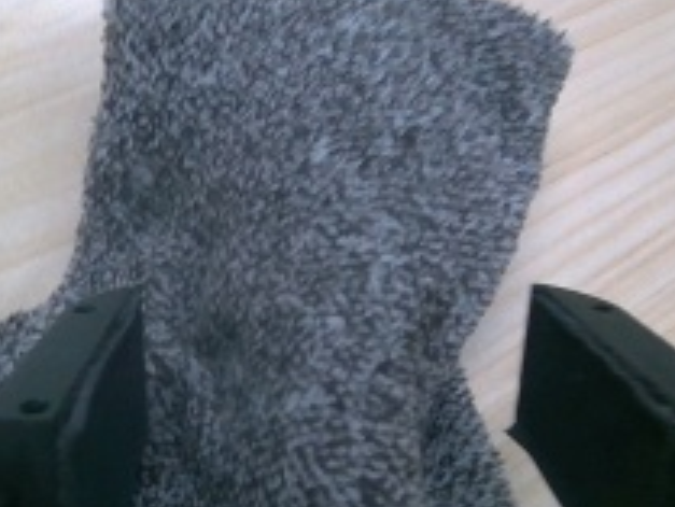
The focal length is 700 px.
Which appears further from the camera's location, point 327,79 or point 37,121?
point 37,121

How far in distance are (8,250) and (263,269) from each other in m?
0.080

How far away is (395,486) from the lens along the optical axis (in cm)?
7.4

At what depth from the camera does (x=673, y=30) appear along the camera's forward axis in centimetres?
21.7

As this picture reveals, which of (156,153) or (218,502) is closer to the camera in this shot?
(218,502)

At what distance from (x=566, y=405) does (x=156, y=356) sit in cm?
5.6

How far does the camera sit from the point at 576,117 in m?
0.195

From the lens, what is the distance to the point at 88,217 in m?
0.126

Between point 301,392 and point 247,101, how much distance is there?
5.3 centimetres

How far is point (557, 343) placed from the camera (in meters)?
0.094

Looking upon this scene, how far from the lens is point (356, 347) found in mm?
84

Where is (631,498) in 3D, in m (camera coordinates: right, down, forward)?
(0.032, 0.027, 0.078)

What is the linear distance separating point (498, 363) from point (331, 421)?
0.291 feet

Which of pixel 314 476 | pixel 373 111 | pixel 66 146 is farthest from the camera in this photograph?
pixel 66 146

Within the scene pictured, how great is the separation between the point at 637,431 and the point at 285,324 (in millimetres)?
41

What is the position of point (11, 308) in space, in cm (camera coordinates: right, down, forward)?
(-6.9, 1.1, 14.1)

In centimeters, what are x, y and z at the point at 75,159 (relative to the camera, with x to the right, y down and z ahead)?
(-6.1, -2.2, 15.9)

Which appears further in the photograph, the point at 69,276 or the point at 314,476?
the point at 69,276

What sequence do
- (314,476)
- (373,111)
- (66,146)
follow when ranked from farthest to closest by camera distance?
(66,146), (373,111), (314,476)

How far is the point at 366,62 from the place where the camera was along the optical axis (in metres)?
0.122

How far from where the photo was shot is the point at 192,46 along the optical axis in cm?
12.0

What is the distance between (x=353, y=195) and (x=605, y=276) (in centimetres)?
9.7

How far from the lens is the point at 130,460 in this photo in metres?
0.083
